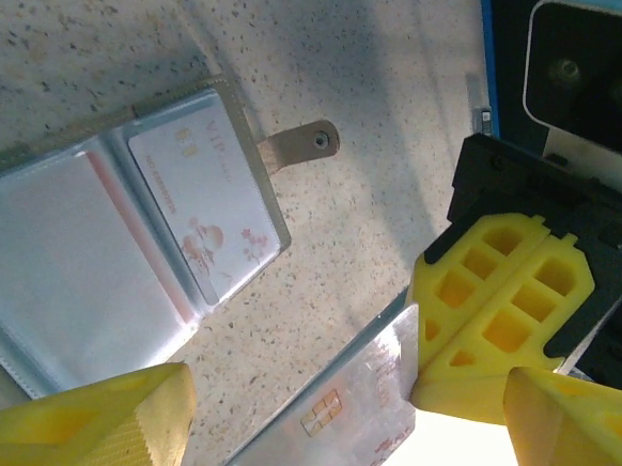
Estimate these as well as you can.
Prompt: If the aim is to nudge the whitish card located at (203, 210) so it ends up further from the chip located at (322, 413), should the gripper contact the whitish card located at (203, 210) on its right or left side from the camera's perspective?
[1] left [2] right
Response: [2] right

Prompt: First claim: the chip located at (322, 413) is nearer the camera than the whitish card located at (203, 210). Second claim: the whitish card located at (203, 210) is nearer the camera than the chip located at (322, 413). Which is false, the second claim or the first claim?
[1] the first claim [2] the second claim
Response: [2] the second claim

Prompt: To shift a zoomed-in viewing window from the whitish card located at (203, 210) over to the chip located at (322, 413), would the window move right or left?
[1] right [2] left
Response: [1] right

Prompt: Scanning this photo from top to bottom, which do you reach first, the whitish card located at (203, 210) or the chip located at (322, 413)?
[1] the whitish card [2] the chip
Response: [1] the whitish card

